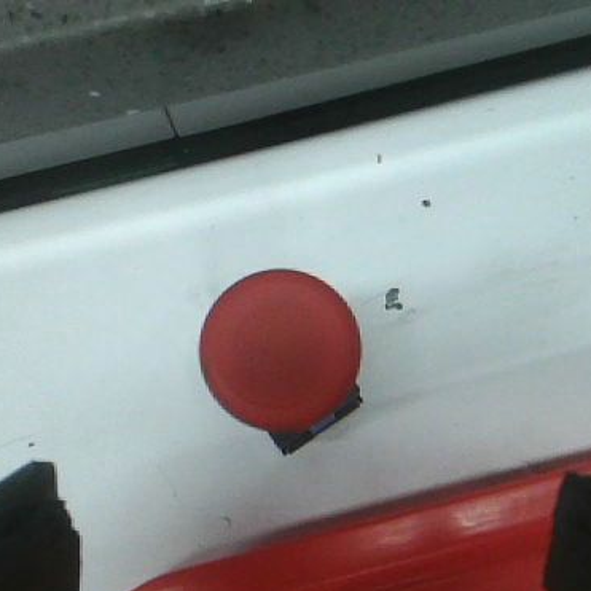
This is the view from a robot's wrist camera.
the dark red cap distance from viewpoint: 182 mm
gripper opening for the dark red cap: 37 mm
